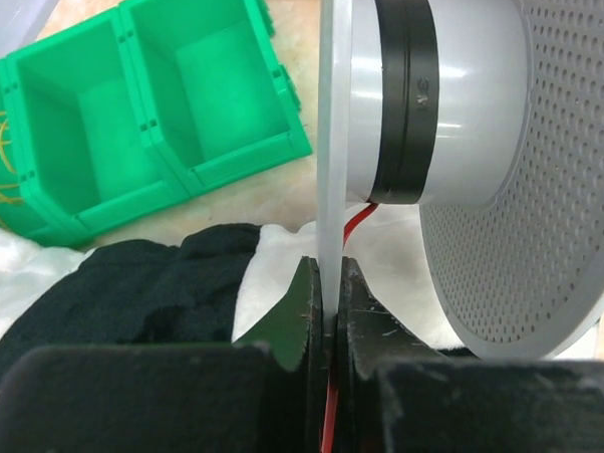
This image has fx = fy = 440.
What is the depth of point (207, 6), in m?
0.409
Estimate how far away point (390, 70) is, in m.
0.132
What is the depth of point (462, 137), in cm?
13.7
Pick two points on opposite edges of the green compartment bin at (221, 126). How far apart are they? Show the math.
Physical size ~ 12.0 cm
Edges: (142, 101), (275, 56)
Apparent size = sqrt((275 - 142)**2 + (101 - 56)**2) = 140 px
